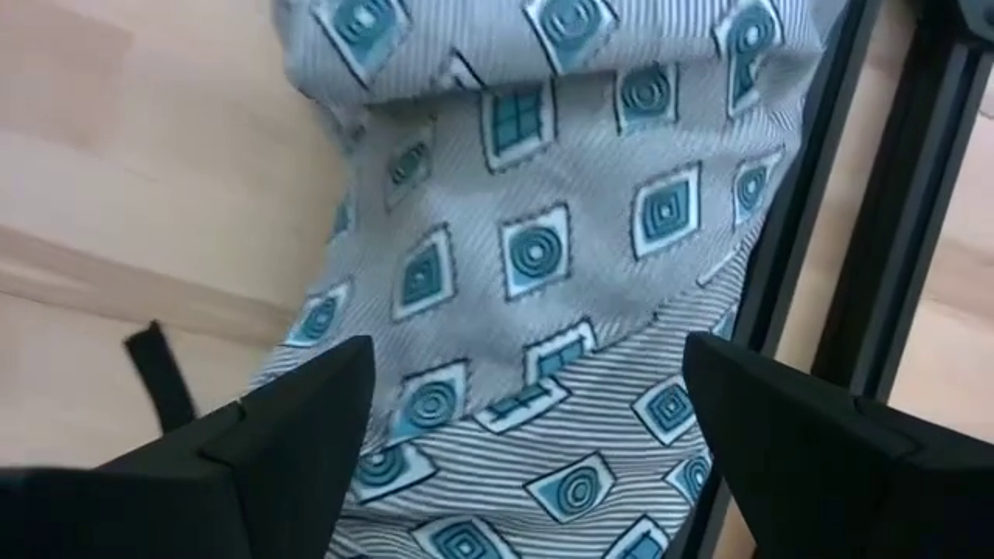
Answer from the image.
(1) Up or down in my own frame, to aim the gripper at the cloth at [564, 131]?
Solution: up
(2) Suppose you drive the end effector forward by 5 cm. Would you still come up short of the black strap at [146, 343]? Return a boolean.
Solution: true
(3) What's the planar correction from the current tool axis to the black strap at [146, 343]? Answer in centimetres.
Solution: left by 13.5 cm and down by 3.0 cm
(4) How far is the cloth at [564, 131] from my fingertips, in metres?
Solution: 0.053 m
